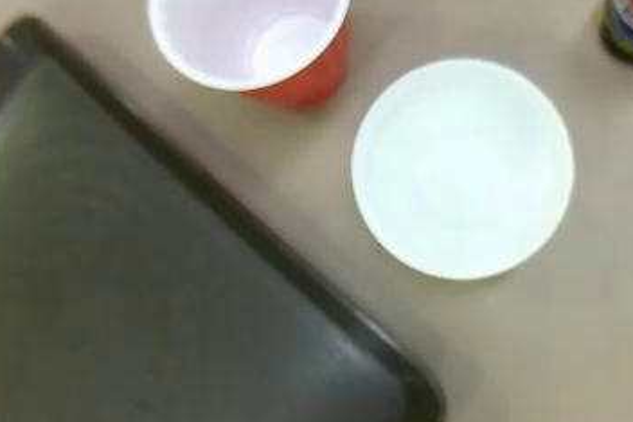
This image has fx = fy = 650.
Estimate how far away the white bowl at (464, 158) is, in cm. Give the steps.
Physical size ≈ 11.1 cm
Edges: (384, 91), (541, 247)
Apparent size = √((541 - 384)² + (247 - 91)²) = 221 px
Distance from the camera = focal length · physical size / apparent size = 650 · 11.1 / 221 = 32.6 cm
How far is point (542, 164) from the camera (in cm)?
32.6
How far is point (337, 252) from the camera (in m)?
0.374
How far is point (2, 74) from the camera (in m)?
0.406
